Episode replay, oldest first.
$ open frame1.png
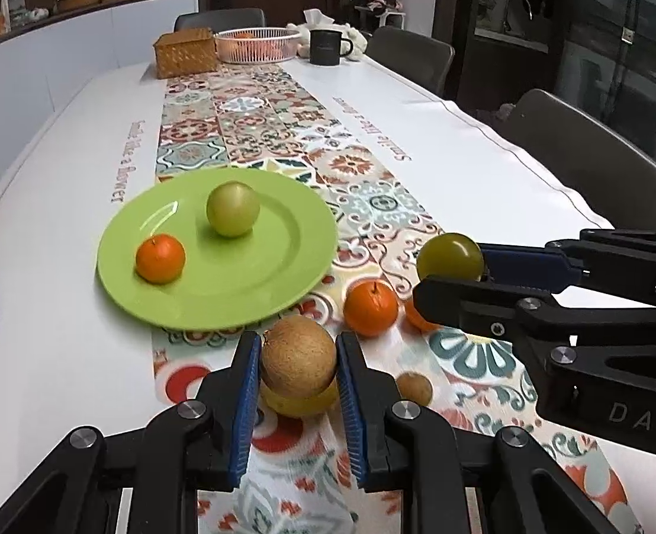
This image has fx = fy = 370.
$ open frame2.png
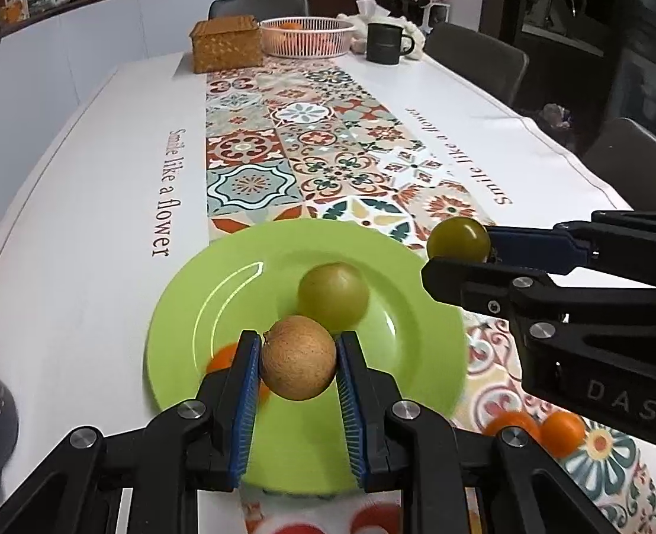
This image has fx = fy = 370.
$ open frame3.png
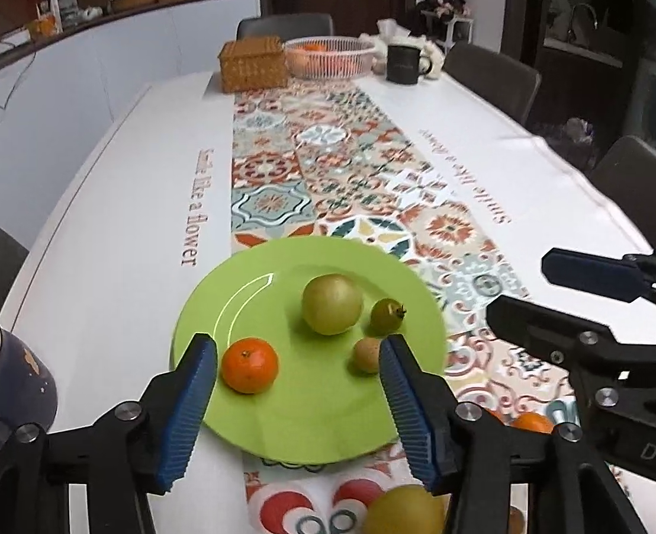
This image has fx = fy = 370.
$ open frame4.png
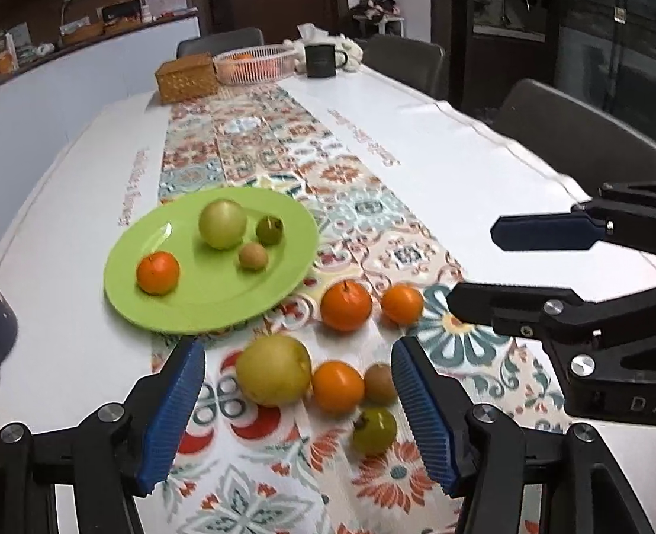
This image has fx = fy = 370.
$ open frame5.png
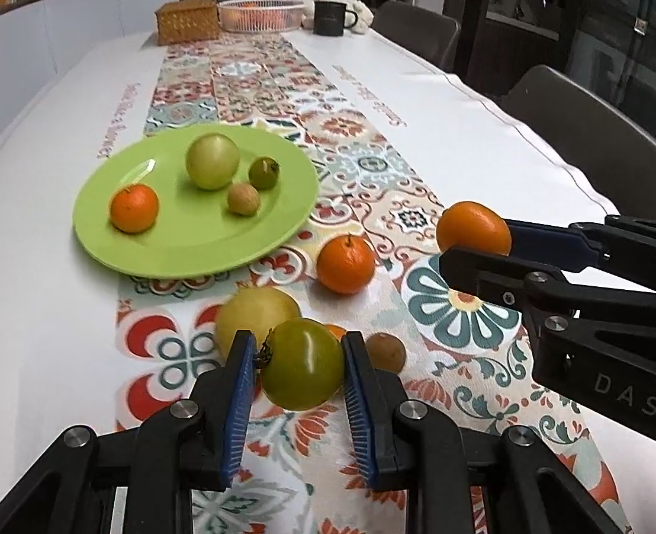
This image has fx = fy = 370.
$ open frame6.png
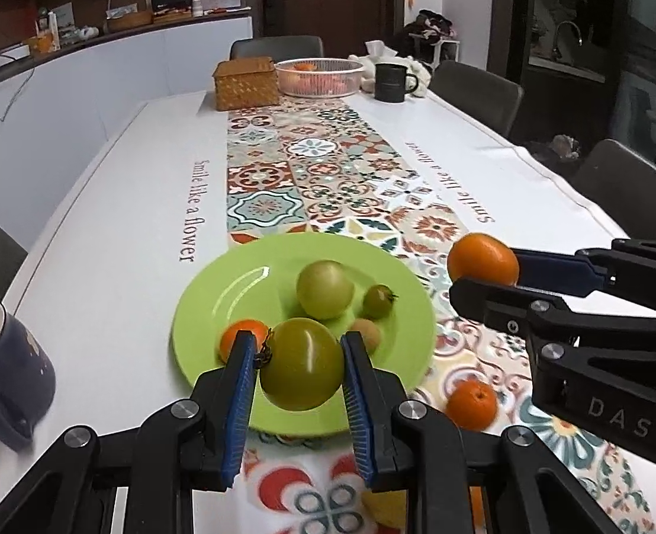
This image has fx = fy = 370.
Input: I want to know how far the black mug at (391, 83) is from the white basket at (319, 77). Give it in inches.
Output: 7.4
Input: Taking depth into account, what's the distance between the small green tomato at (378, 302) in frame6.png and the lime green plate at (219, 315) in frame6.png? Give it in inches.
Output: 5.4
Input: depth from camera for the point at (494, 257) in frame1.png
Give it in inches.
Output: 5.7
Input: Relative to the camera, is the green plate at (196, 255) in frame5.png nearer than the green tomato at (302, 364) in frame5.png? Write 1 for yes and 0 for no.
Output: 0
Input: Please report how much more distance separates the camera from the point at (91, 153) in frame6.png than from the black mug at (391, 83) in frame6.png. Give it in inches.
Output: 24.9
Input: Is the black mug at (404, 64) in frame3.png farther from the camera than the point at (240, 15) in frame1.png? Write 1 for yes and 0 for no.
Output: 0
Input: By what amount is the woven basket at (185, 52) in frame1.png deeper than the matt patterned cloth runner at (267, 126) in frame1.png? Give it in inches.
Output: 8.2
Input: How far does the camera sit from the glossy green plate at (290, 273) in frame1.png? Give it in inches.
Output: 11.4
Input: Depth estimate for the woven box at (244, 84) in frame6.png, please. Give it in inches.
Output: 30.9
